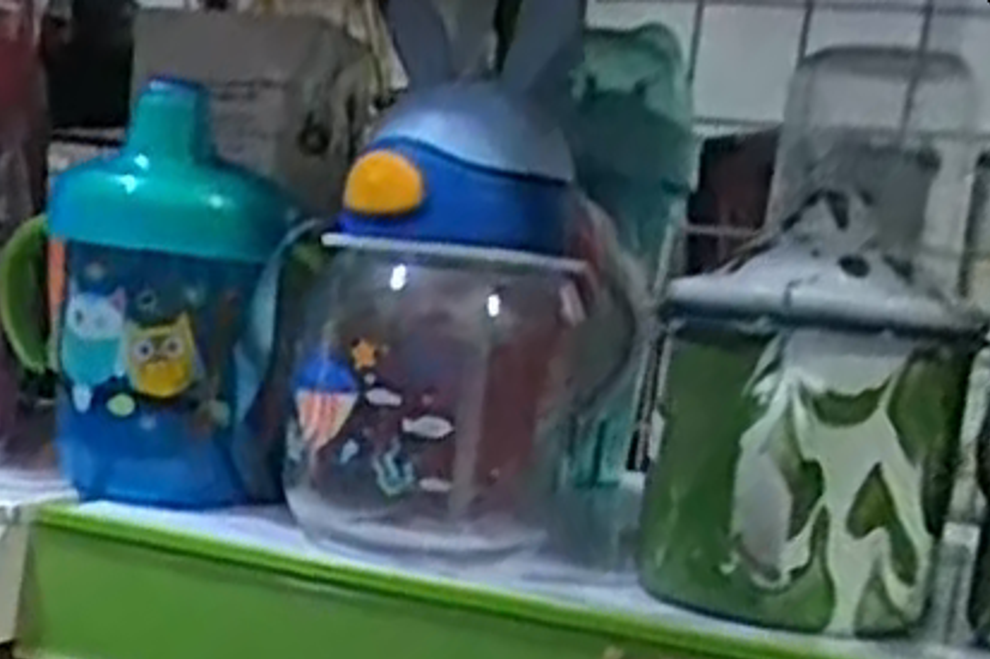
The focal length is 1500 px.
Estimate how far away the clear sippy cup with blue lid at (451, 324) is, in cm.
43.7
